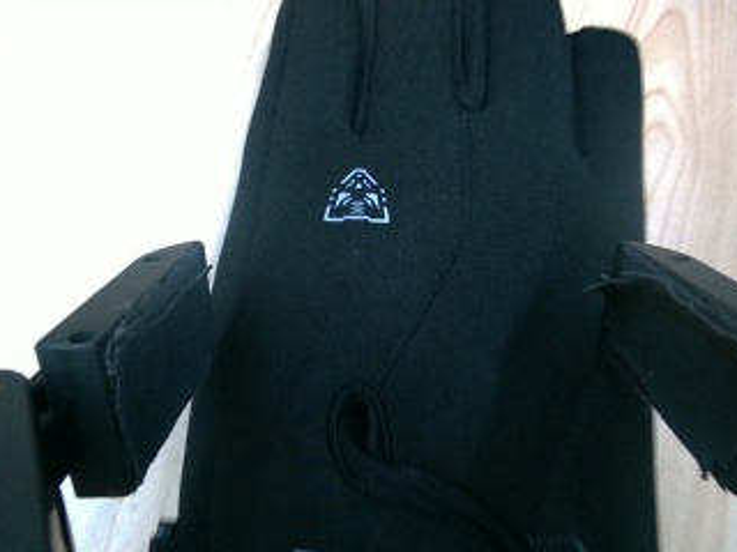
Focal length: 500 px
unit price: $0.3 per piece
Q: Which is more close to camera, point (646, 136) or point (712, 463)?
A: point (712, 463)
Q: Give the 3D distance separating the glove seen at (424, 231) and point (58, 350). (Unit: centimetres) Just the number.
A: 8.5
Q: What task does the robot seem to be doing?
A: Probably picking up a glove
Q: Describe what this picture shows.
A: A black glove with a small pale logo lies on a light wooden surface, with two dark gripper fingers on either side of it.
Q: Depth-wise, which is further back, point (199, 113) or the glove seen at (424, 231)?
A: point (199, 113)
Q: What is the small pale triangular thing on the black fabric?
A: It's a printed logo.
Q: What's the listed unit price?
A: $0.3 per piece
